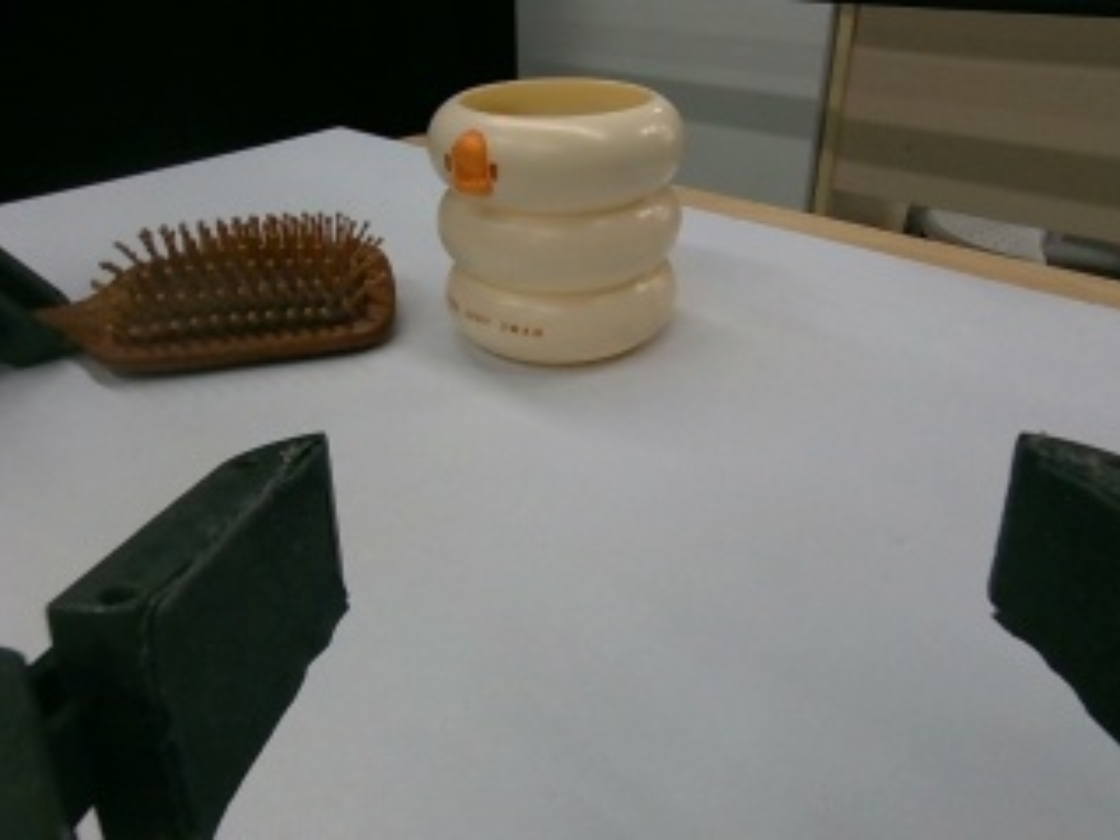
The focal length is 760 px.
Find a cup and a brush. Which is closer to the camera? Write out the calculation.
Cup: pixel (558, 218), depth: about 28.5 cm
Brush: pixel (232, 299), depth: about 31.8 cm
Compare the depths: 28.5 < 31.8
Answer: cup
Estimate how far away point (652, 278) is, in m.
0.319
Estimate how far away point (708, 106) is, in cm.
151.5
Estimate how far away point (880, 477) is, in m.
0.258
